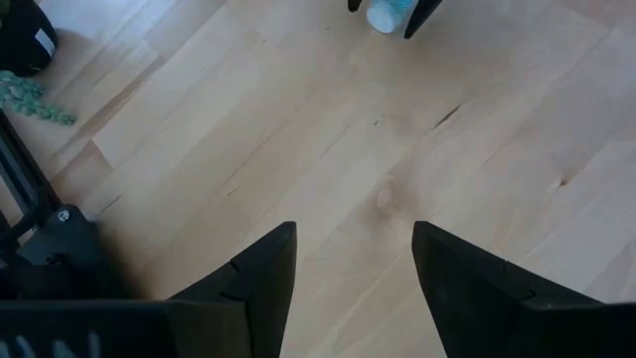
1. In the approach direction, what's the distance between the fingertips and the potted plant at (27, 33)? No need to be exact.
10 inches
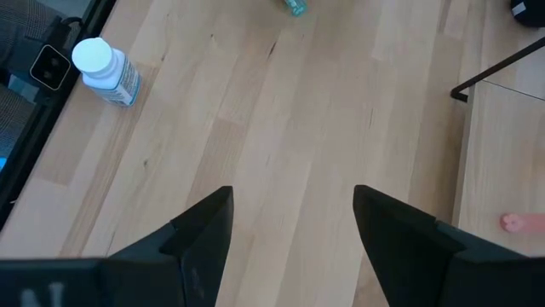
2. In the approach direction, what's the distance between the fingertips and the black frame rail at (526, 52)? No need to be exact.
9 inches
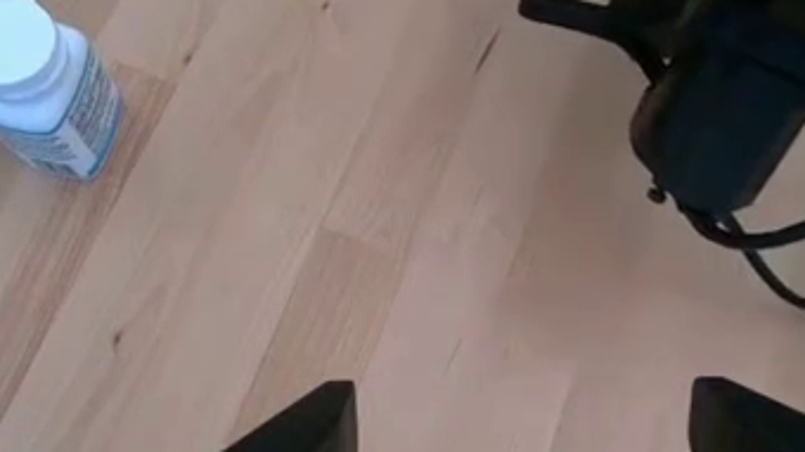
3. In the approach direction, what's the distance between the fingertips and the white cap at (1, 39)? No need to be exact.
9 inches
